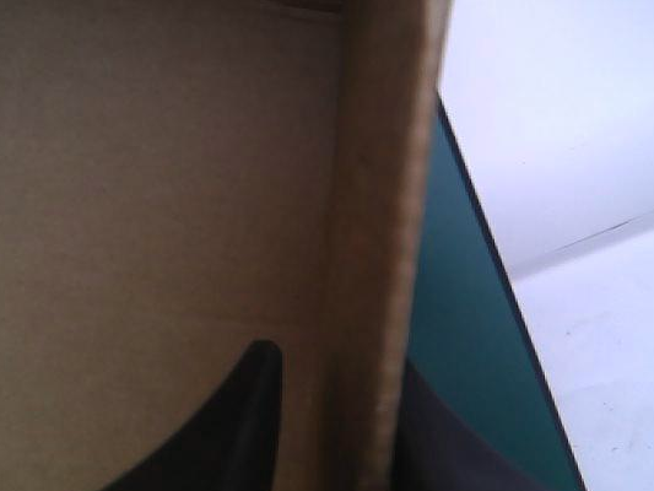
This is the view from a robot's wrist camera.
Need the farther of pixel (436, 452) and pixel (221, 215) from the camera. Tell me briefly. Looks like pixel (221, 215).
What's the depth of pixel (80, 225) in this frame? Round it. Tell me briefly. Maybe 17 cm.
From where this photo was taken, how far away is pixel (101, 365)? Round it. Tell me briefly. About 18 cm.
Pixel (577, 480) is how far from the camera? Round it. Tell me briefly. Close to 19 cm.
distance from pixel (113, 226) to pixel (138, 458)? Round it. Tell me briefly. About 7 cm apart.
distance from pixel (577, 480) to pixel (80, 225)? Round it. Tell me briefly. Straight line: 17 cm.
Now find how far pixel (101, 365) is from pixel (221, 215). Round it. Answer in a sentence. That's roughly 6 cm.
what is distance of pixel (138, 458) to the camera
Round it. Answer in a sentence. I'd say 18 cm.
